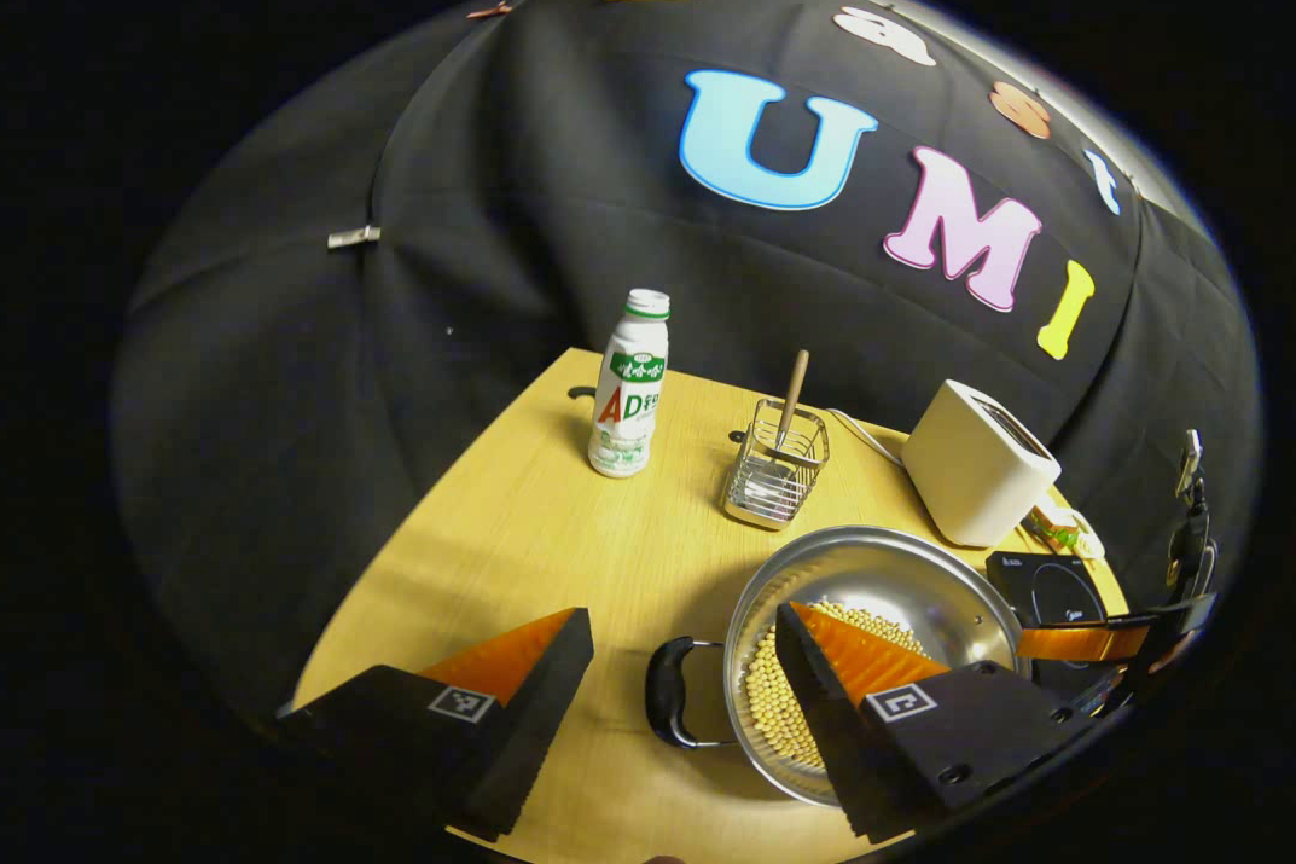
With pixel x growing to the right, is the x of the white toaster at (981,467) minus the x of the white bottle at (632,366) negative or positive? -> Positive.
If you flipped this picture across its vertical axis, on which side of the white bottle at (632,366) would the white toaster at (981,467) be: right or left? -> Left.
